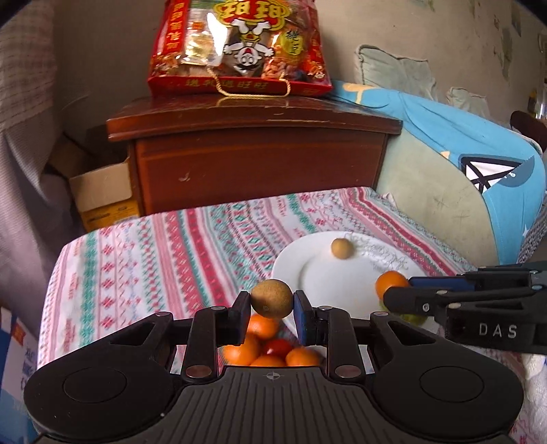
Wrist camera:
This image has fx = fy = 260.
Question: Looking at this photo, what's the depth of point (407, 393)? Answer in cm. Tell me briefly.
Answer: Point (407, 393) lies at roughly 4.5 cm from the camera.

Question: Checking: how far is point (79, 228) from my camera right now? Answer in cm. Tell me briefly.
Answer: Measured from the camera, point (79, 228) is 41.1 cm away.

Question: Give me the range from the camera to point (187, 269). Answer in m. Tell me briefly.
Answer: Point (187, 269) has a depth from the camera of 0.286 m.

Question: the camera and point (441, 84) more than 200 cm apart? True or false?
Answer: false

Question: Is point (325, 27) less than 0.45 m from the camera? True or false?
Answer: false

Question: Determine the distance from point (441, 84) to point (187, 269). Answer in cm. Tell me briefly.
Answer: The actual distance between point (441, 84) and point (187, 269) is close to 118.1 cm.

